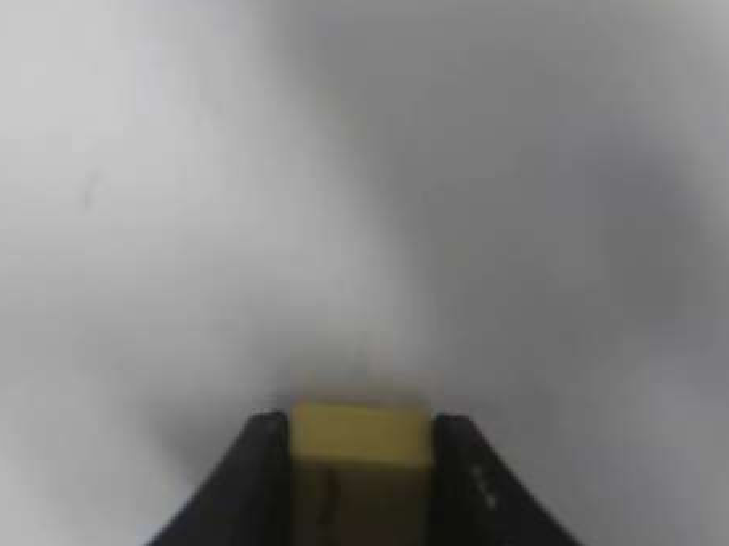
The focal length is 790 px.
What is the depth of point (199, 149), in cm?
10.8
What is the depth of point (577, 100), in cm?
10.5
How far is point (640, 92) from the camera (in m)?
0.105
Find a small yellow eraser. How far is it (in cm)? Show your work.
Pixel: (361, 460)
Opposite edges: (294, 517), (427, 524)
Apparent size = sqrt((427 - 294)^2 + (524 - 517)^2) = 133 px
True size: about 1.8 cm
Distance from the camera = focal length * true size / apparent size = 790 * 1.8 / 133 = 10.7 cm
